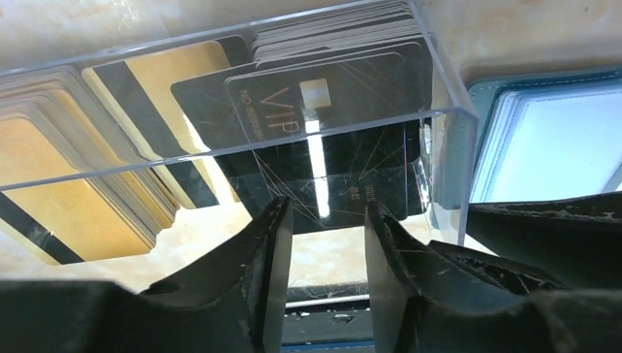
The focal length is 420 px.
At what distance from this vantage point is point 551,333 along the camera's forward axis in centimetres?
3.9

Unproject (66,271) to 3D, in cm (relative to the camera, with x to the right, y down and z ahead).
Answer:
(-15.6, 6.0, 27.3)

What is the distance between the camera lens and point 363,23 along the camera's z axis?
0.132 metres

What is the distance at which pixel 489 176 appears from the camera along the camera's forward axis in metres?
0.191

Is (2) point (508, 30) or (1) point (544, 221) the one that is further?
(2) point (508, 30)

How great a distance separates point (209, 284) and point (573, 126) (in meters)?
0.161

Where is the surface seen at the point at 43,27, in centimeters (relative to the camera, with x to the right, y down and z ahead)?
(-9.3, -5.2, 14.5)

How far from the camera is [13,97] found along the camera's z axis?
146 millimetres

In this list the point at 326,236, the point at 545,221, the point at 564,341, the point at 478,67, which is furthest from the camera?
the point at 326,236

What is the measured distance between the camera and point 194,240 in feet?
0.819

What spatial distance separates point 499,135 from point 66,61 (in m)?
0.172

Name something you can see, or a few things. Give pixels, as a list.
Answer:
- clear box (450, 99)

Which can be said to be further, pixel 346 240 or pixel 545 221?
pixel 346 240

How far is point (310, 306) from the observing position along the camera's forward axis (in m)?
0.321

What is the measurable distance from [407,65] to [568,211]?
5.8cm

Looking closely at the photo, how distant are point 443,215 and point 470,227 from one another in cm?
1.1

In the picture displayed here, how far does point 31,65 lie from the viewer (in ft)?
0.511

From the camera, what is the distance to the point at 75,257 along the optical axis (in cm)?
20.4
